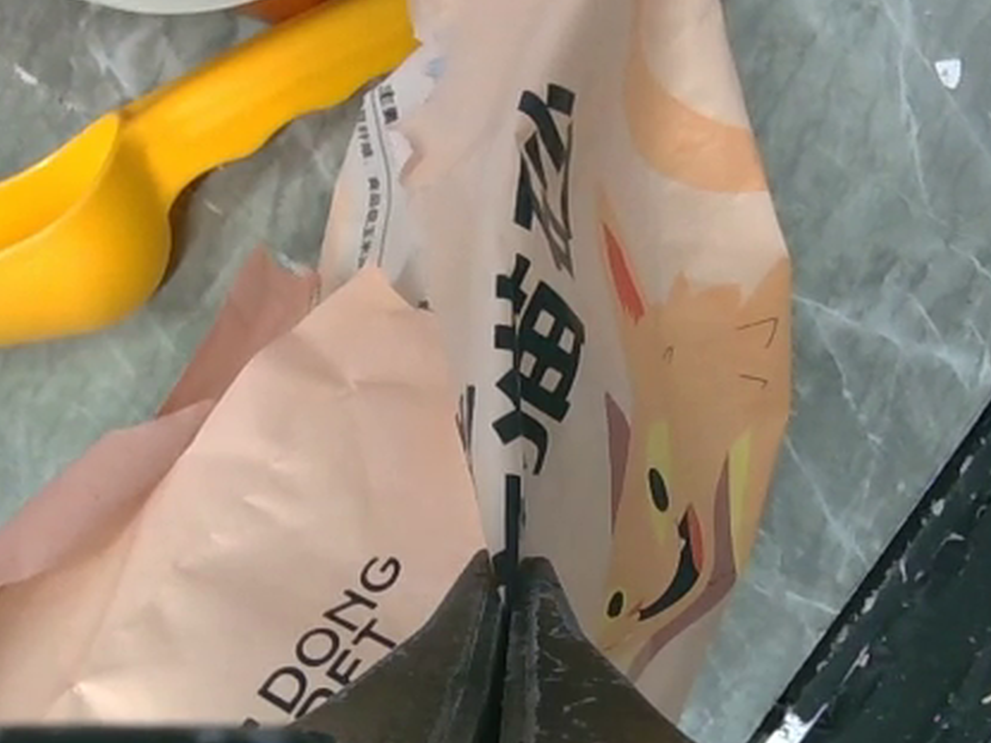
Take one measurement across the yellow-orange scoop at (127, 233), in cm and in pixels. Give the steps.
Real size ≈ 5.1 cm
Endpoints: (76, 139), (156, 286)
Size in the image = √((156 - 76)² + (286 - 139)²) = 167 px
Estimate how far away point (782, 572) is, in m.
0.300
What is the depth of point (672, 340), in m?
0.195
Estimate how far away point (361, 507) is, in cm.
16.4
